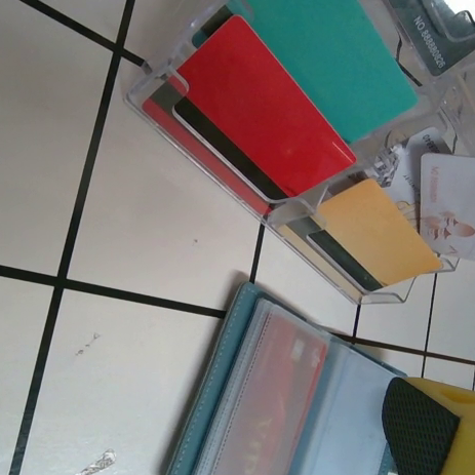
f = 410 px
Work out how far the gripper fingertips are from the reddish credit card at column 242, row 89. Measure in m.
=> 0.121 m
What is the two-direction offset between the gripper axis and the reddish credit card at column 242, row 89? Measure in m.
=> 0.022 m right and 0.057 m up
